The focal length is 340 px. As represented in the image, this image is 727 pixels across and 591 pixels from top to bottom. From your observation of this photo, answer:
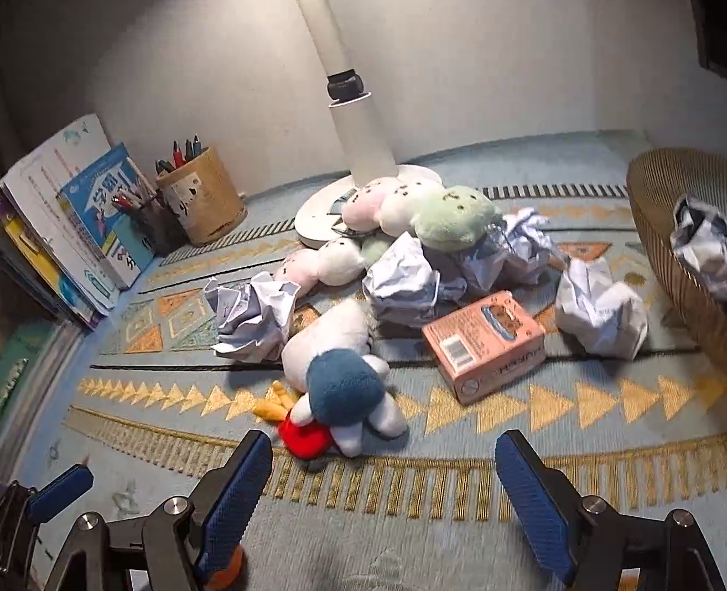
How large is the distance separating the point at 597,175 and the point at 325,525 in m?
0.40

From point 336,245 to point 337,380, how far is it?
129mm

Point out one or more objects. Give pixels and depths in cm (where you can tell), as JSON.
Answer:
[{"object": "pen holder", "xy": [203, 198], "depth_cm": 40.3}, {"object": "pink box", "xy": [486, 345], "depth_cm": 16.3}, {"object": "brown ribbed bowl", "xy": [710, 312]}, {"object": "white lamp", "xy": [356, 135], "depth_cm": 31.9}]

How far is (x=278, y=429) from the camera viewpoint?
0.17 meters

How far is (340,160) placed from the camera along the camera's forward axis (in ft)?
1.39

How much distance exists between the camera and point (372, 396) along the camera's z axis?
15.1 centimetres

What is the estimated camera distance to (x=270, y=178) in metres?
0.46

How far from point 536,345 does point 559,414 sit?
0.124 feet

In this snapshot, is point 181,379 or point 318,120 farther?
point 318,120

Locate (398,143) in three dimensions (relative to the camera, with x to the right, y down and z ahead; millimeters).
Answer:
(41, -190, 392)

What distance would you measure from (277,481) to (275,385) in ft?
0.18

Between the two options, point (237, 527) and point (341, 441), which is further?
point (341, 441)

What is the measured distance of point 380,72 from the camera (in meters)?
0.33

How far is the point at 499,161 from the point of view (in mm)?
357

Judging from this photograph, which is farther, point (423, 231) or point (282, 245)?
point (282, 245)

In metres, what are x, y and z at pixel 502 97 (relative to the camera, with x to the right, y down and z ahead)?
(0.152, -0.234, 0.319)

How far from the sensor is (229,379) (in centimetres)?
23.1

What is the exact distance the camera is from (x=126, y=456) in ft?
0.67
